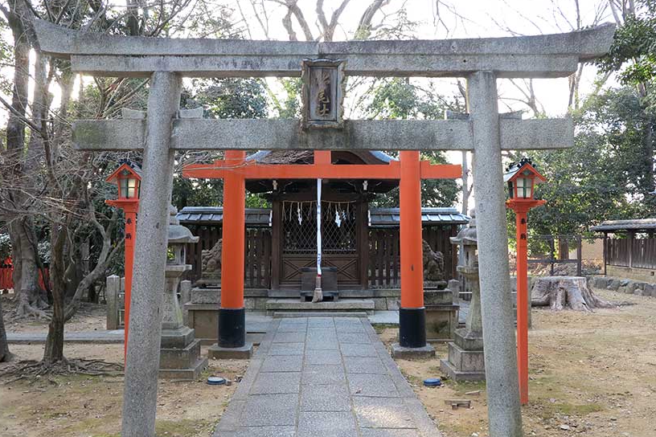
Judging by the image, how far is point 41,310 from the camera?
1246 cm

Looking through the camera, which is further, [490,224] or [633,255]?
[633,255]

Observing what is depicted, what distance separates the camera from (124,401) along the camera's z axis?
4.10 meters

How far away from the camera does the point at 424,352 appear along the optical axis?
8129 millimetres

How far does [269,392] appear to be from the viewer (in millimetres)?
6008

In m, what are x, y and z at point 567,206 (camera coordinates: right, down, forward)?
(10.59, -0.55, 21.89)

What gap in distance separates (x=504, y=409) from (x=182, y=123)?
11.8ft

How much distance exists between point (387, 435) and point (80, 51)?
4.36 meters

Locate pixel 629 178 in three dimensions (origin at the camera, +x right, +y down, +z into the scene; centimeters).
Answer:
(1336, -176, 2197)

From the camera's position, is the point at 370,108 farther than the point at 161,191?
Yes

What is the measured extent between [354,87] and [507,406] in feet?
53.7

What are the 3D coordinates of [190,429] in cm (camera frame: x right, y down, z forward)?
(-139, 213, 499)

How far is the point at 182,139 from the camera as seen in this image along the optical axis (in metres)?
4.29

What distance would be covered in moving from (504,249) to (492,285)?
0.32 m

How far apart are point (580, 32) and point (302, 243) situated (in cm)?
996

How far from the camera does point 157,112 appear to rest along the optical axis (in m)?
4.25

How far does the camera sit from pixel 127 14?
7254 mm

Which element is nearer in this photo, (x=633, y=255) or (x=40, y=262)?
(x=40, y=262)

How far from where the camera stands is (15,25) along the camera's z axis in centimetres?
958

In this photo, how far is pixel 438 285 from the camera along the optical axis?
11773mm

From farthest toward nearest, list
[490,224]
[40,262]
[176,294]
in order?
[40,262] > [176,294] > [490,224]

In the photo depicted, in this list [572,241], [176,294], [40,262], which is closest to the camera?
[176,294]

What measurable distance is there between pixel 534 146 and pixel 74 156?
20.0 ft
